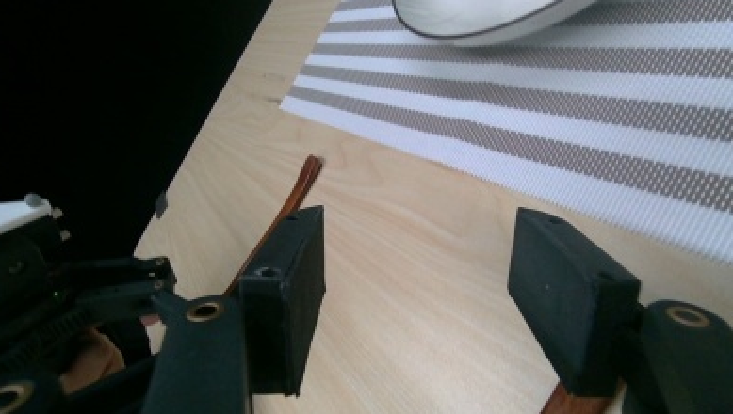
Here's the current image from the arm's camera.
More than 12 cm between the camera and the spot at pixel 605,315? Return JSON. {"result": false}
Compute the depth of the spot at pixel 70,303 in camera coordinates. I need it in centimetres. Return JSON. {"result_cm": 23.6}
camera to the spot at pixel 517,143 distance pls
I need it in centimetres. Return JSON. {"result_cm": 18.4}
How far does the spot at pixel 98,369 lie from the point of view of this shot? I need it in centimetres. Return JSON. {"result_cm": 25.5}
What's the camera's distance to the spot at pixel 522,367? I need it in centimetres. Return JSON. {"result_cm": 14.6}
